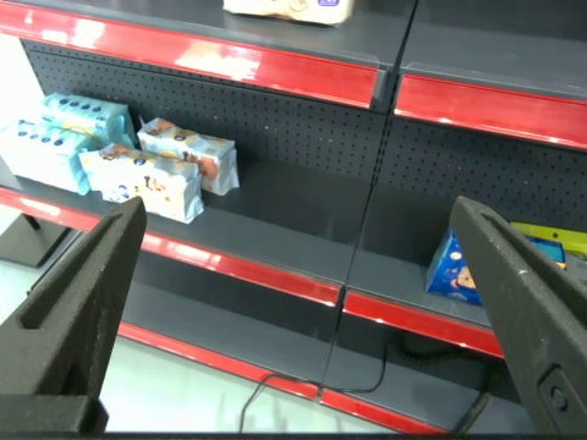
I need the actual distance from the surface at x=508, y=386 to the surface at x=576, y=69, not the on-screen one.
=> 752 millimetres
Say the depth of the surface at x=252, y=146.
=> 862 millimetres
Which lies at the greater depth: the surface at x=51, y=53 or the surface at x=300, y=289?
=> the surface at x=51, y=53
